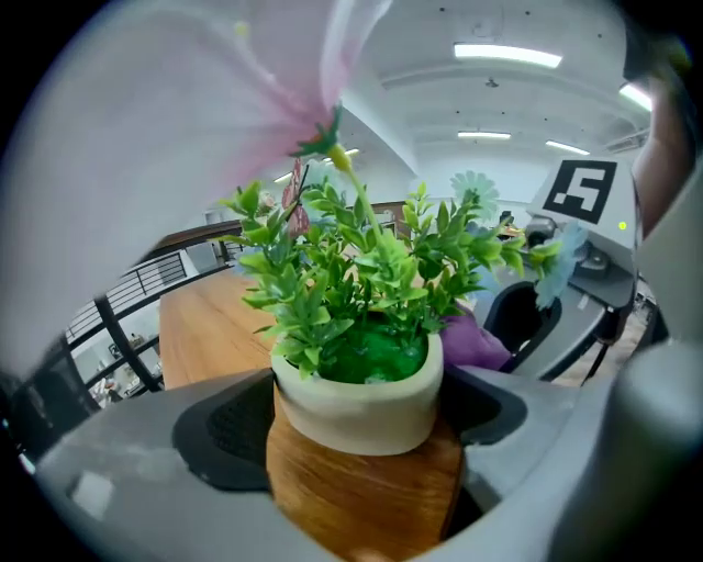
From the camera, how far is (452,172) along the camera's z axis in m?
3.614

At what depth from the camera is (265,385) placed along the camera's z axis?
87 mm

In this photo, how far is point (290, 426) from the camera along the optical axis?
0.344 ft

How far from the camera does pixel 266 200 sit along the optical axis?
1.921 feet

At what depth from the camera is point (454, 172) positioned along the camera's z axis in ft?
11.739
